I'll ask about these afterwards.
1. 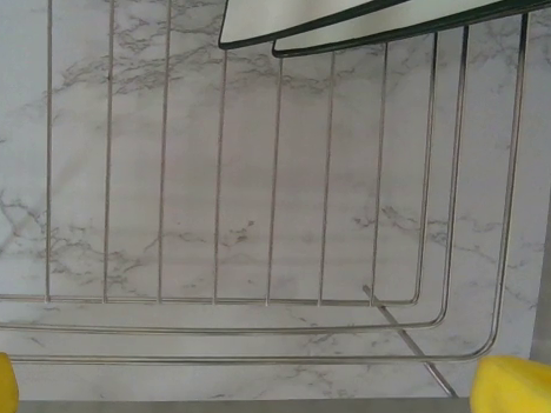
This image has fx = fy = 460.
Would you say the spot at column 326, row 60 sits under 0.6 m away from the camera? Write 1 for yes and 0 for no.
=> 1
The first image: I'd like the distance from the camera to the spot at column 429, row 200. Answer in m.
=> 0.299 m
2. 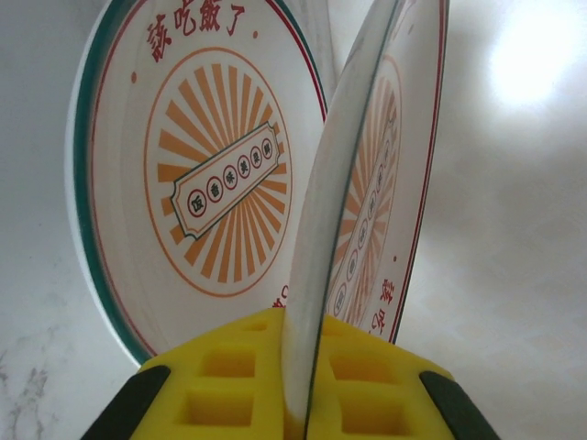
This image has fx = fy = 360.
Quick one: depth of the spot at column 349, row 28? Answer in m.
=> 0.330 m
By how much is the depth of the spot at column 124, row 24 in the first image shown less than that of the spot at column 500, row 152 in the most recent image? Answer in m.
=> 0.059 m
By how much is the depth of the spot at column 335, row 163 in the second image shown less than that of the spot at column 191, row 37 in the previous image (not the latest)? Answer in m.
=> 0.202 m
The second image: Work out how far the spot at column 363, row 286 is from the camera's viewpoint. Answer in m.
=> 0.167 m
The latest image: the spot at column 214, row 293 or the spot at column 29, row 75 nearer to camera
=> The spot at column 29, row 75
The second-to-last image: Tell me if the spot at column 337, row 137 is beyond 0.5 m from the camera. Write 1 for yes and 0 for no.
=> 0
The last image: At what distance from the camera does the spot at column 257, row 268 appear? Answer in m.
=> 0.207 m
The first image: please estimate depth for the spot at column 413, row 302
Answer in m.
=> 0.298 m
